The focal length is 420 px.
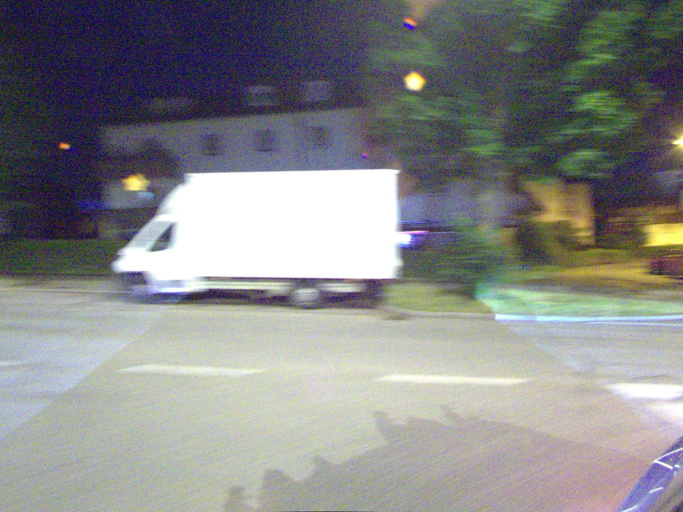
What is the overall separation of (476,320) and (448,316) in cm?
62

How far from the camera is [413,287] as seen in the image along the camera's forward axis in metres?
11.4

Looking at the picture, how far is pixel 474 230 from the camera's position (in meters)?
9.81

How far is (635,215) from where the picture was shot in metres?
67.8

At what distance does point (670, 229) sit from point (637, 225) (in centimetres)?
562

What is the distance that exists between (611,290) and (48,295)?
15.6 meters

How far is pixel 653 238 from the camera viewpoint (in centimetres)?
6406

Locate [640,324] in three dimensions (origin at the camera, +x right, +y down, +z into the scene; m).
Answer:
(5.74, 1.26, 8.38)

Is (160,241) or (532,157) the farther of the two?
(532,157)

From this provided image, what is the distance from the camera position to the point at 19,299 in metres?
10.2

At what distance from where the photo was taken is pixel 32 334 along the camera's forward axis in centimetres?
628

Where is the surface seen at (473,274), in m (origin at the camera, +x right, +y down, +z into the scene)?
(3.10, 0.43, 10.11)

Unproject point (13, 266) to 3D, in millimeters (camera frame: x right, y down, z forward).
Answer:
(-12635, 409, 15926)

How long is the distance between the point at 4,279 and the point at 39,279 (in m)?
0.92

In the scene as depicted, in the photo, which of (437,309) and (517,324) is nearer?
(517,324)

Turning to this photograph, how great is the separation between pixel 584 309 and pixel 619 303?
130 cm

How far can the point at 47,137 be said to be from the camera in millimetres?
14154

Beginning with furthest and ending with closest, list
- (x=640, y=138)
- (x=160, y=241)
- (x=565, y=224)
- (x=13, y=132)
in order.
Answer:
(x=565, y=224) > (x=13, y=132) > (x=640, y=138) > (x=160, y=241)

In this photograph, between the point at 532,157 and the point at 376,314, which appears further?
the point at 532,157

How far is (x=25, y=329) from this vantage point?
6790mm

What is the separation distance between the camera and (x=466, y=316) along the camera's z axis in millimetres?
8910

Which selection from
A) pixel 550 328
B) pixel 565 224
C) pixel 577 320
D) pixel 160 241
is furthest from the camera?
pixel 565 224

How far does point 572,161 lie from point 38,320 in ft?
37.8
